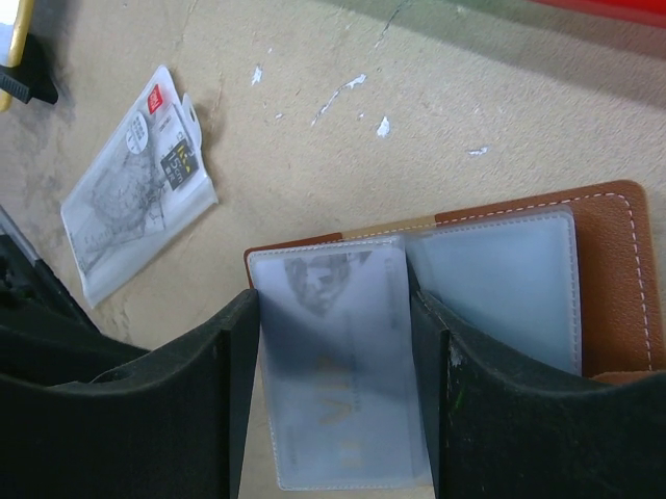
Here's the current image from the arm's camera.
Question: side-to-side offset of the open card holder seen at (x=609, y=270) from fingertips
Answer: 7.9 centimeters right

